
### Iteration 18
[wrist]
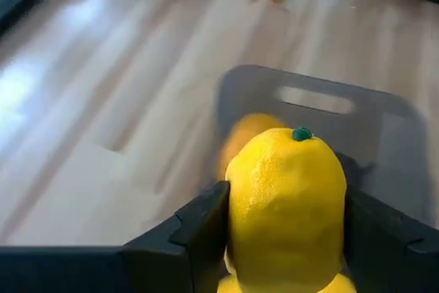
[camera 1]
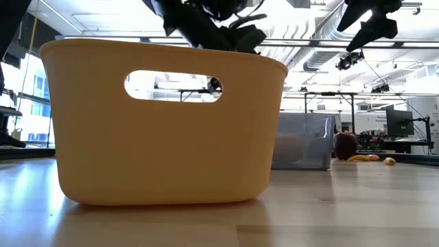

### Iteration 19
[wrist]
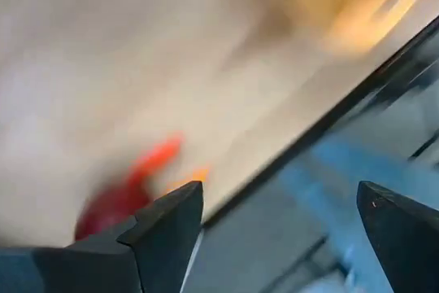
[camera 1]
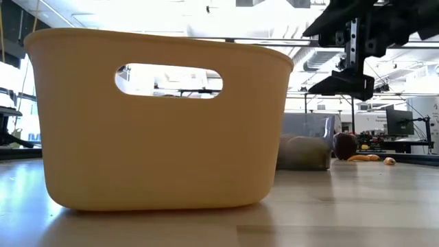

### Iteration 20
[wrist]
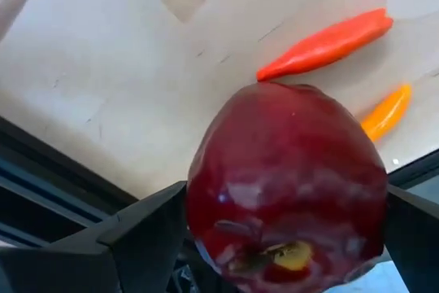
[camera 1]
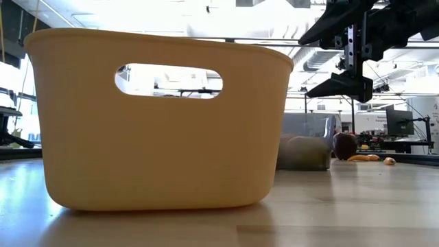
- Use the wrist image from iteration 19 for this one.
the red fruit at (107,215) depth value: 9.1 inches.
